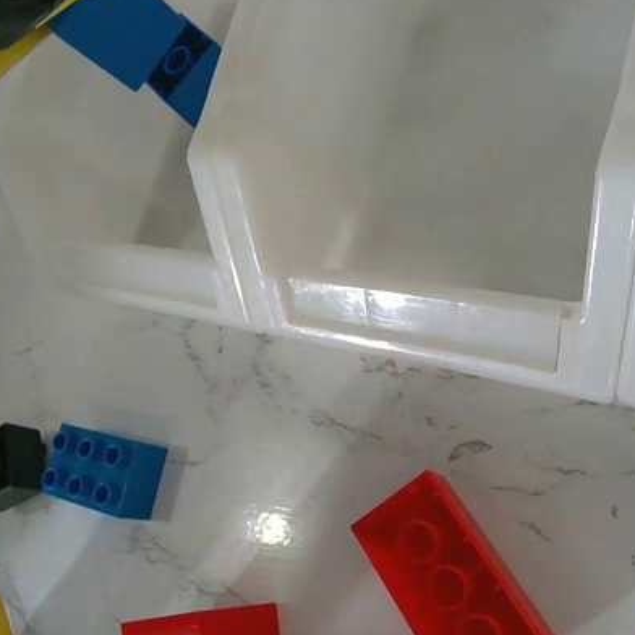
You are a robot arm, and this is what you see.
<question>In the camera's view, shifting the gripper which way, right or left, would narrow the sideways gap to the blue block @ (x=102, y=472)?</question>
<answer>Left</answer>
<question>Looking at this photo's reflection in a mirror, which side of the picture is the blue block @ (x=102, y=472) on, right or left?</question>
<answer>Right</answer>
